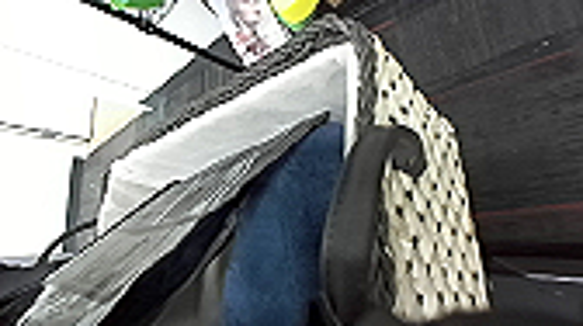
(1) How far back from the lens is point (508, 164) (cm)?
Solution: 62 centimetres
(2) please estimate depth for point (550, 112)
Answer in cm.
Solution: 59 centimetres
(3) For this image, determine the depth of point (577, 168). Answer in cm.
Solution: 55 centimetres
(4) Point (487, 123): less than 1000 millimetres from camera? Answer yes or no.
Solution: yes
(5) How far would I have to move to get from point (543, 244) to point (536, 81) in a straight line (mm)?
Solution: 322 millimetres
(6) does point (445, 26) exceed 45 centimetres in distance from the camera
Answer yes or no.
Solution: yes
